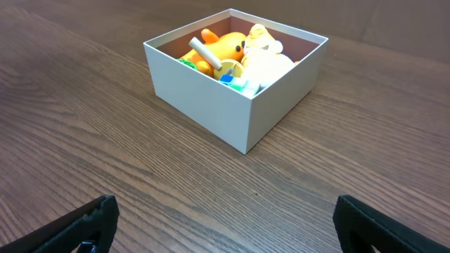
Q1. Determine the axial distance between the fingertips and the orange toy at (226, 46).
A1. 32.6 centimeters.

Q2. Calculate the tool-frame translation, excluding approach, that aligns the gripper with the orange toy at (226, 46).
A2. 0.3 centimeters to the right / 3.4 centimeters up.

